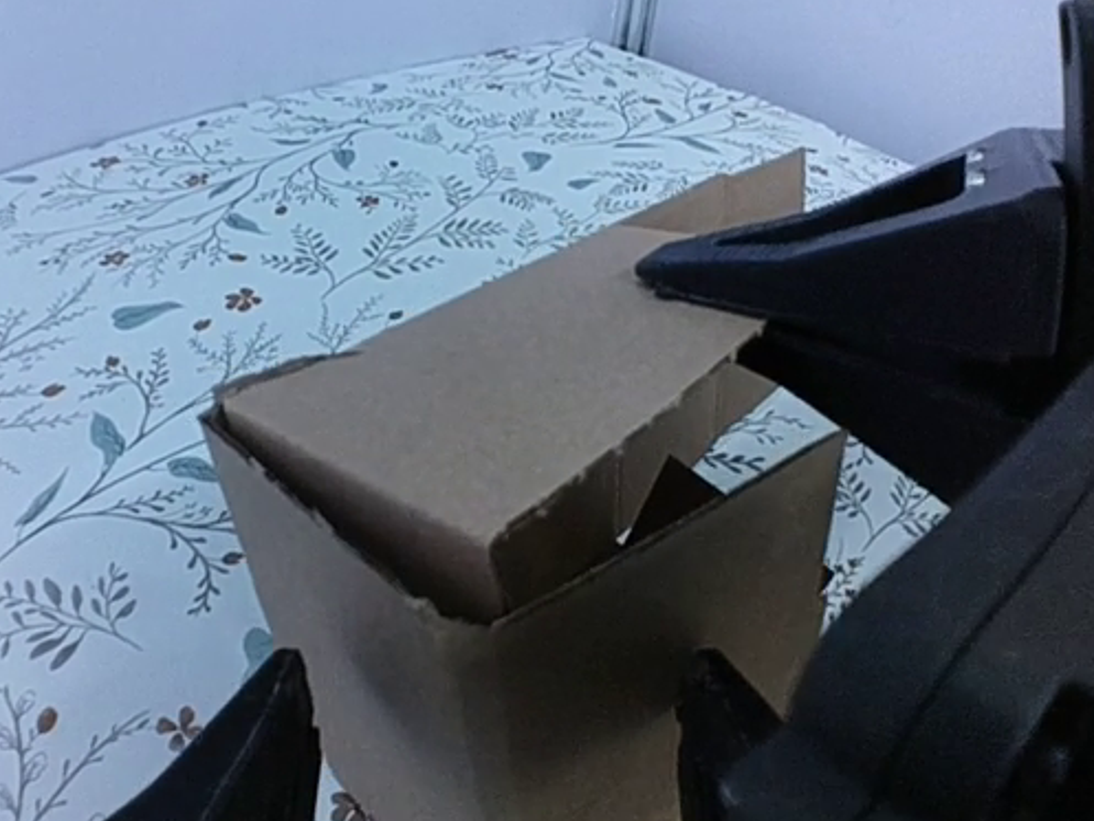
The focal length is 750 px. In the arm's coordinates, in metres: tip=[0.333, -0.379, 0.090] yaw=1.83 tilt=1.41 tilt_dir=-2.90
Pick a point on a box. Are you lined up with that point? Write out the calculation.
Box: pixel (494, 586)
Going straight down, the gripper lands at: (497, 692)
Error right in the picture ≈ -0.003 m
Error up in the picture ≈ -0.002 m
Picture right, in the arm's axes = (cos(yaw), sin(yaw)) = (cos(1.83), sin(1.83)) = (-0.256, 0.967)
Picture up, in the arm's axes = (-sin(yaw), cos(yaw)) = (-0.967, -0.256)
Move = error right × picture right + error up × picture up = -0.003 × (-0.256, 0.967) + (-0.002) × (-0.967, -0.256) = (0.003, -0.002) m
New position = tip + move = (0.333, -0.379) + (0.003, -0.002) = (0.336, -0.381) m
Distance to move = √(0.003² + (-0.002)²) = 0.004 m
Lined up (within 0.02 m)? 0.004 < 0.02, so yes
